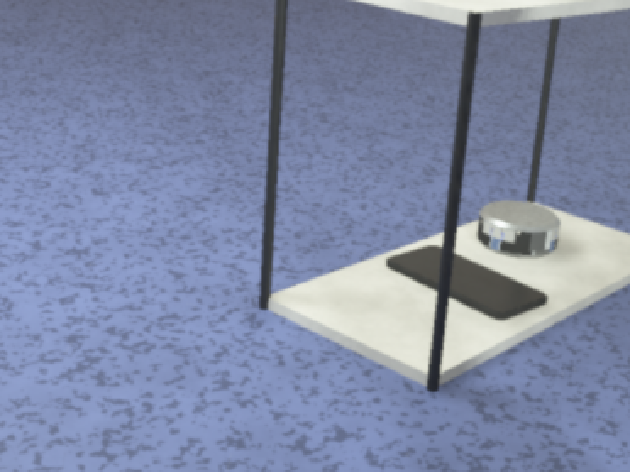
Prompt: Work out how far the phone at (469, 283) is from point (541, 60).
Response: 124 centimetres

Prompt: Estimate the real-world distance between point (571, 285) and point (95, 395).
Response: 46 centimetres

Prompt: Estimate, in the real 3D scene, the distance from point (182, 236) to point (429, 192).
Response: 33 centimetres

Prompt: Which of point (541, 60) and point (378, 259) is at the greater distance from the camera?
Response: Point (541, 60)

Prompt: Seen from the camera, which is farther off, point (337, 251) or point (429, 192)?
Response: Point (429, 192)

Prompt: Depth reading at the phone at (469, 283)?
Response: 98 centimetres

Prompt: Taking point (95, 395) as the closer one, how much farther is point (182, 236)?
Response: 30 centimetres

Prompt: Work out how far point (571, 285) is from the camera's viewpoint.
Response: 101 centimetres

